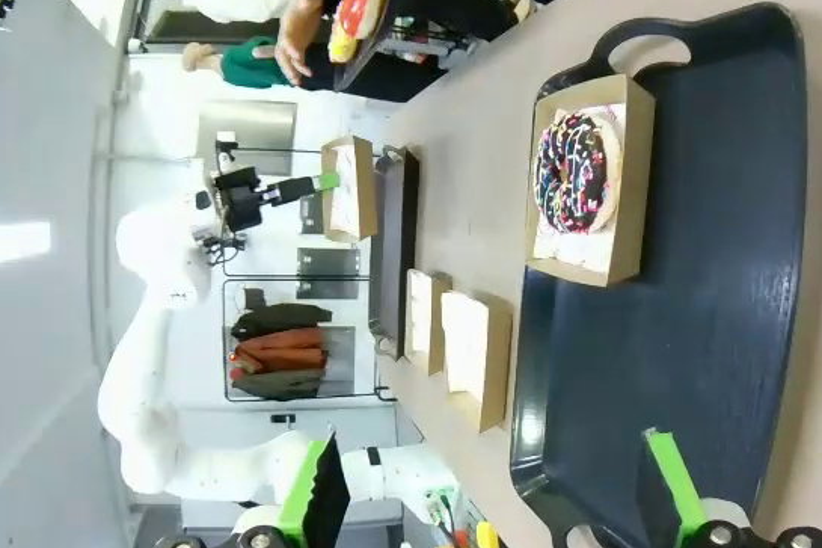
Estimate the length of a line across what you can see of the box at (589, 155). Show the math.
Physical span ~ 15.0 cm
Opposite edges: (578, 281), (597, 79)
Span in the image = sqrt((597 - 578)**2 + (281 - 79)**2) = 203 px
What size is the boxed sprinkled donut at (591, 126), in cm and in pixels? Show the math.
Physical span ~ 15.1 cm
Opposite edges: (581, 283), (596, 80)
Span in the image = sqrt((596 - 581)**2 + (283 - 80)**2) = 204 px
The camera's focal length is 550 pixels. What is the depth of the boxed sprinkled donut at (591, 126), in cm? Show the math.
Distance from the camera = focal length * physical span / span in the image = 550 * 15.1 / 204 = 40.7 cm
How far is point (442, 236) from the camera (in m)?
0.812
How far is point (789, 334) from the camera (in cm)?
24.3
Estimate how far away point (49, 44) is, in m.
2.233
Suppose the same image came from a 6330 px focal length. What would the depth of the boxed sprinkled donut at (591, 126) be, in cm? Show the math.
Distance from the camera = focal length * physical span / span in the image = 6330 * 15.1 / 204 = 468.5 cm
